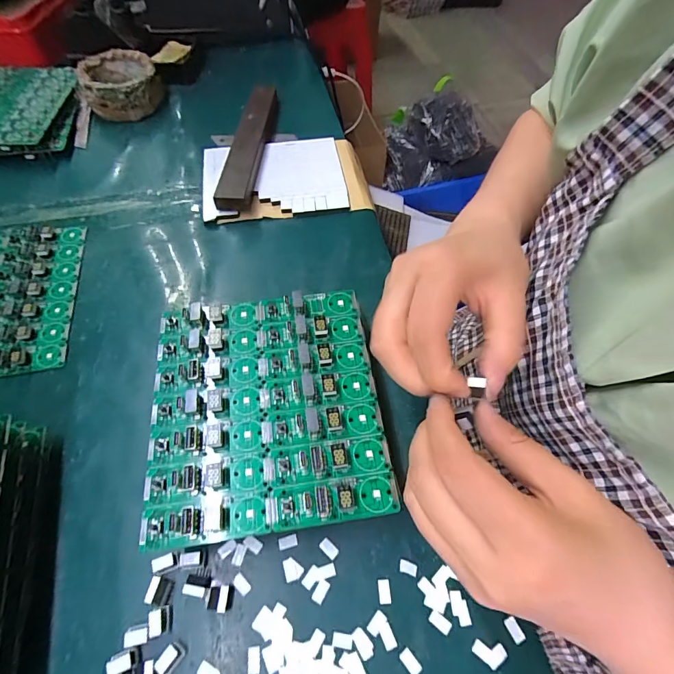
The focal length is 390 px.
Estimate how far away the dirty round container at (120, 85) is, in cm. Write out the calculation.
Edges: (77, 85), (164, 85)
Actual size ≈ 10.2 cm
Size in pixels = 164 − 77 = 87 px
Distance = focal length × actual size ÷ size in pixels = 390 × 10.2 ÷ 87 = 45.7 cm
